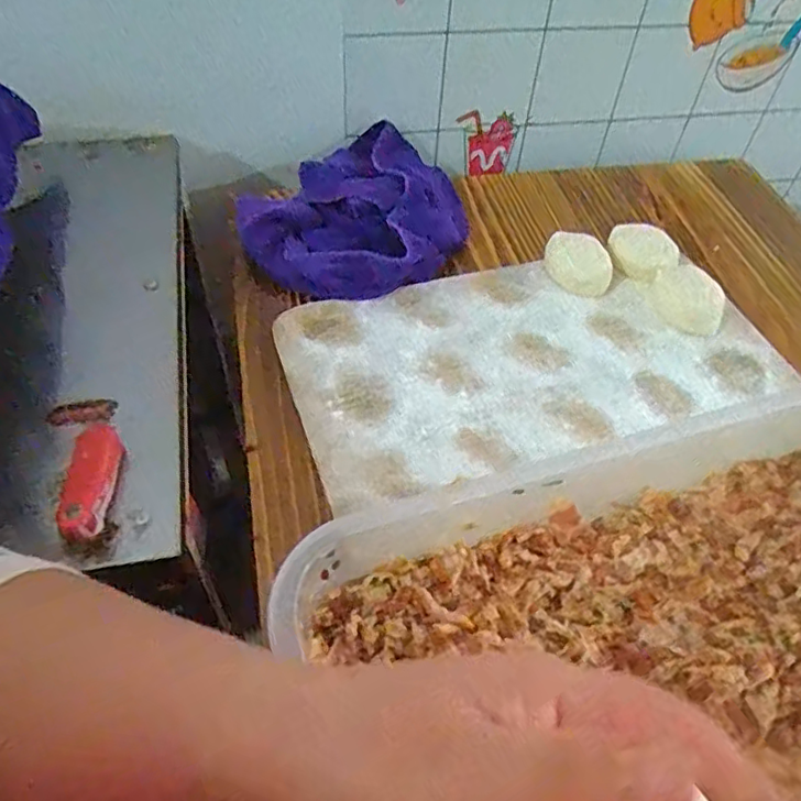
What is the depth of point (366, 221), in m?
0.567
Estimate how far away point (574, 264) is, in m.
0.585
